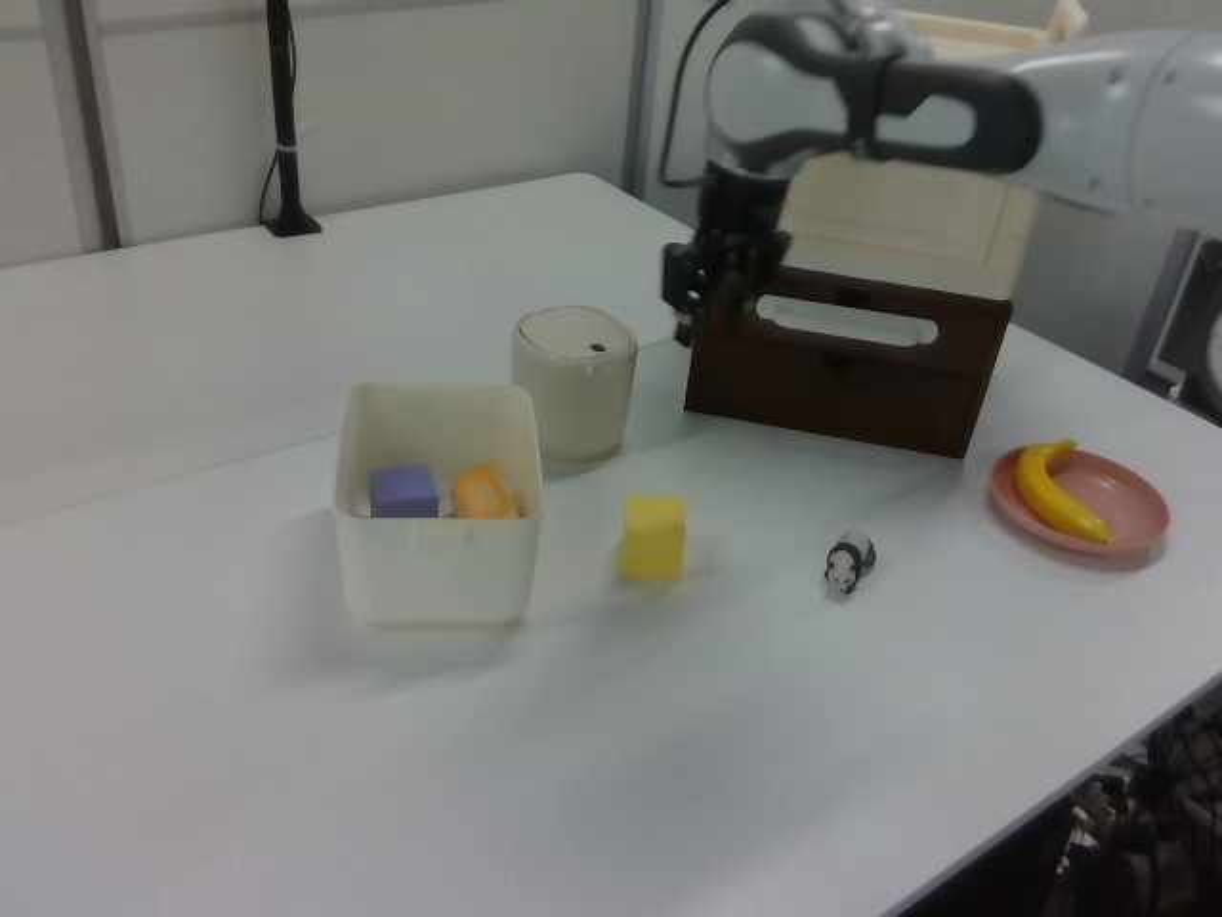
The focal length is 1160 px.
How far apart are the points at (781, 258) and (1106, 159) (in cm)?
42.6
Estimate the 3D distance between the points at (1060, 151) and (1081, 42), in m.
0.067
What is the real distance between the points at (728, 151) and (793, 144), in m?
0.164
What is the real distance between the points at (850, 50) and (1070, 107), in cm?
18.6
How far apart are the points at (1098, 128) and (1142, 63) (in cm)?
4.0
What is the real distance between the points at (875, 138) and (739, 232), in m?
0.254
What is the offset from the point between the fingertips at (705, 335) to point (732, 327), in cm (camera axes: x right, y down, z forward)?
2.6, -0.8, 0.7
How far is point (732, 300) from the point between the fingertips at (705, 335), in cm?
4.1
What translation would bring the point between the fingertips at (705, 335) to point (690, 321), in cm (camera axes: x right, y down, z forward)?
-1.7, -0.8, -3.8
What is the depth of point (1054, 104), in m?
0.674
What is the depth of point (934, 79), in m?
0.707
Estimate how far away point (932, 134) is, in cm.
71.5
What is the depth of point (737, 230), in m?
0.989
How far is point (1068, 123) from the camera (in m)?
0.674
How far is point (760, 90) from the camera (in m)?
0.789
